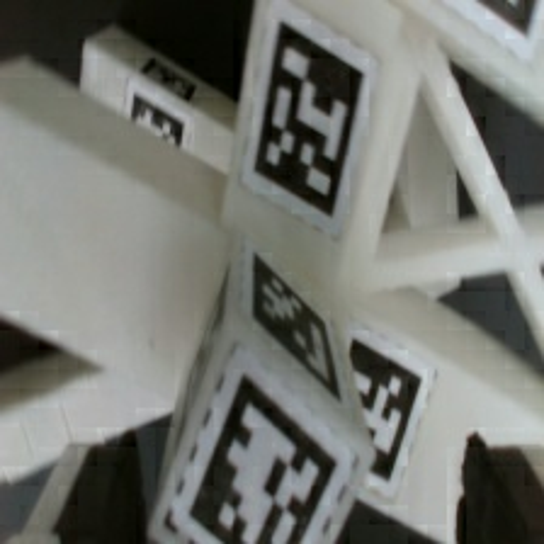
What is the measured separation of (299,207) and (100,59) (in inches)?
4.02

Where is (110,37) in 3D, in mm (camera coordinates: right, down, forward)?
(-71, -55, 165)

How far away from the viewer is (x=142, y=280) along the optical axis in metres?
0.10

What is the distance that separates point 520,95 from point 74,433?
0.644 feet

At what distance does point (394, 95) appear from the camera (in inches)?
3.82

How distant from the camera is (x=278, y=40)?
3.54 inches

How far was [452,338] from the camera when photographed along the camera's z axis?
114mm

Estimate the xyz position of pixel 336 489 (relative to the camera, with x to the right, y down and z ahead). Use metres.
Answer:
(0.012, 0.025, 0.076)

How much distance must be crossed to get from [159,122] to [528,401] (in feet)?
0.47

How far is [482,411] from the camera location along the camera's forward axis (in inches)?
4.41

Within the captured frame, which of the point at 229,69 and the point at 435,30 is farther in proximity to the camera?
the point at 229,69

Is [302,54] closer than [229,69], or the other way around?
[302,54]

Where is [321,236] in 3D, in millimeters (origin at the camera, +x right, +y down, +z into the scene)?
(12, -5, 100)

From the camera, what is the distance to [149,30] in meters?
0.18

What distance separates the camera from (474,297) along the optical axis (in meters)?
0.20

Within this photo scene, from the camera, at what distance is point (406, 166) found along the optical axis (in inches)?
6.63

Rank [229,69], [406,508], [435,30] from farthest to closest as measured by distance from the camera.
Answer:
[229,69] → [406,508] → [435,30]

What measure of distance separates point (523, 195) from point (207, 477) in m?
0.19

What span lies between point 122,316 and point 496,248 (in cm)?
10.1

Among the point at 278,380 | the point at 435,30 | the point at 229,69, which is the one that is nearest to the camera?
the point at 278,380

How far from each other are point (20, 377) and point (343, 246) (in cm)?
18.9

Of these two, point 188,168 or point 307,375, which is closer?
point 307,375

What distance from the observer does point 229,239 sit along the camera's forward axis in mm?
98
